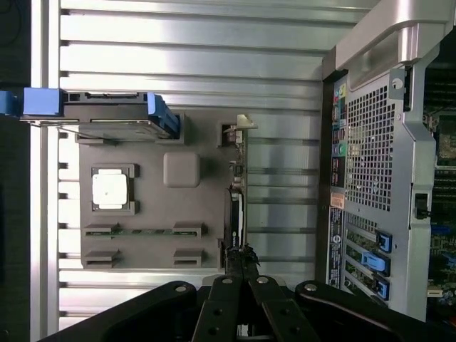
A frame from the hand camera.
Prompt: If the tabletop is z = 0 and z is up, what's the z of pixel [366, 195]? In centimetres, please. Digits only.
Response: 10.0

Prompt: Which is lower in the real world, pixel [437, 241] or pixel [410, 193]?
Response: pixel [437, 241]

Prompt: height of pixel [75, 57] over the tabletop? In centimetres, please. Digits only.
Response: 0.0

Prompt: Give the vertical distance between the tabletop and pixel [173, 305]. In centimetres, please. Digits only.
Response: 28.0

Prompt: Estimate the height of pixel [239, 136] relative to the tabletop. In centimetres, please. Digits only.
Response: 8.3

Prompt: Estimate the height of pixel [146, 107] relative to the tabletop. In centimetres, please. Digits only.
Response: 15.8

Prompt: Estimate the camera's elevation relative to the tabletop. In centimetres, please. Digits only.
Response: 37.3

